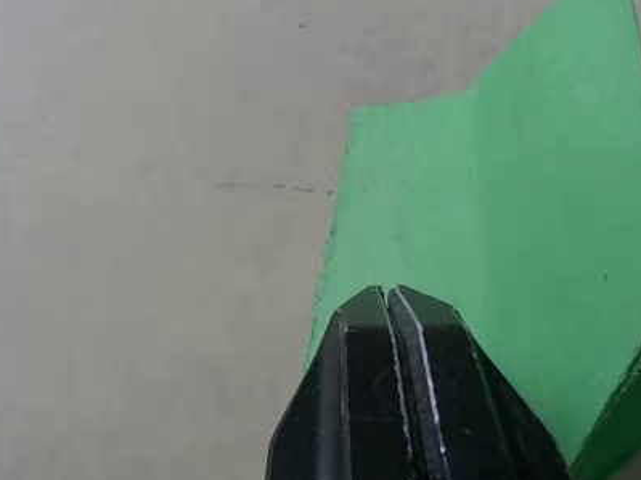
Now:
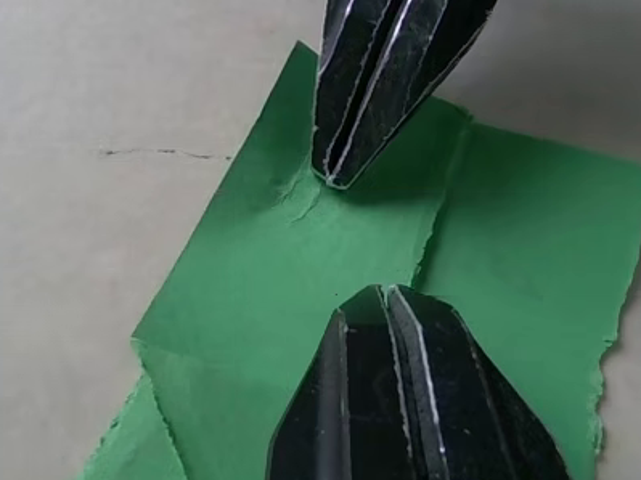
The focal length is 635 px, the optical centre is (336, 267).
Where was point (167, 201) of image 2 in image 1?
[283, 226]
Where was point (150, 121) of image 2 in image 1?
[262, 161]
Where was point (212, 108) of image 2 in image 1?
[313, 151]
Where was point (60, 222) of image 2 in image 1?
[196, 242]
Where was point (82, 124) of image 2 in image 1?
[207, 162]
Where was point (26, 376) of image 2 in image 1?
[180, 365]
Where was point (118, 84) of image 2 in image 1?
[233, 130]
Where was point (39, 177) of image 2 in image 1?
[175, 205]
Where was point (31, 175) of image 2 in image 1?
[168, 204]
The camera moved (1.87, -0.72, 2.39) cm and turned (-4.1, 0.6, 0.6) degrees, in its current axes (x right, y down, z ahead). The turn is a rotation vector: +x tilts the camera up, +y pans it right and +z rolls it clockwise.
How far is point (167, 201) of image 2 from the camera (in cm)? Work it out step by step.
Match in image 1: (283, 226)
Lens distortion: small
With the camera's turn undone = (283, 226) rotated by (4.1, -0.6, -0.6) degrees = (275, 181)
Parallax in x = 275 - 167 = 108 px
Pixels from centre = 275 - 336 = -61 px
Depth = (focal length × move right - pixels from centre × move ahead) / parallax = (635 × 1.87 - (-61) × 2.39) / 108 = (1187.45 - (-145.79)) / 108 = 1333.24 / 108 = 12.3 cm
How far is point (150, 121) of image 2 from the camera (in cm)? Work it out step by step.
Match in image 1: (262, 161)
Lens distortion: small
With the camera's turn undone = (262, 161) rotated by (4.1, -0.6, -0.6) degrees = (253, 114)
Parallax in x = 253 - 150 = 103 px
Pixels from centre = 253 - 336 = -83 px
Depth = (focal length × move right - pixels from centre × move ahead) / parallax = (635 × 1.87 - (-83) × 2.39) / 103 = (1187.45 - (-198.37)) / 103 = 1385.82 / 103 = 13.5 cm
